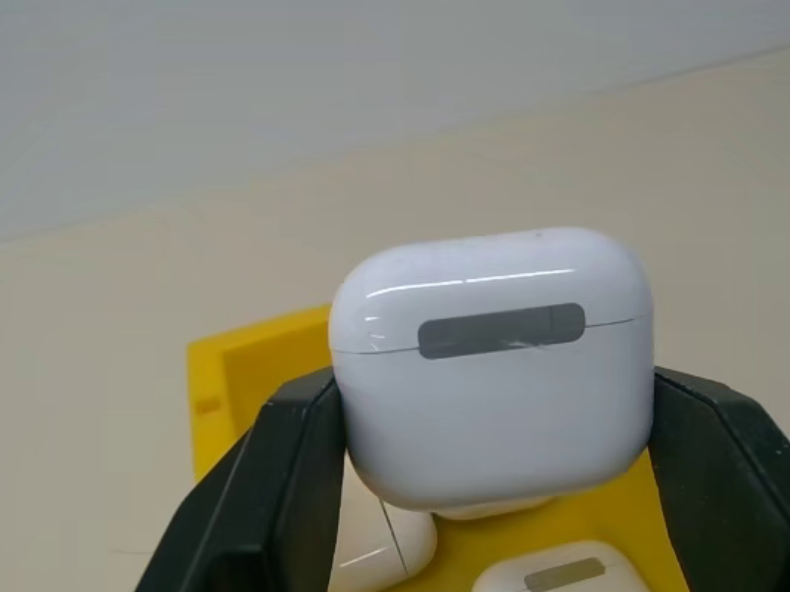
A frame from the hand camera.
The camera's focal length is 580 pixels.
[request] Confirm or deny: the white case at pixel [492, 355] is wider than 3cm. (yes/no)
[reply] Yes.
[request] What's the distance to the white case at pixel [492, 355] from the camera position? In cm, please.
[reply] 8.5cm.
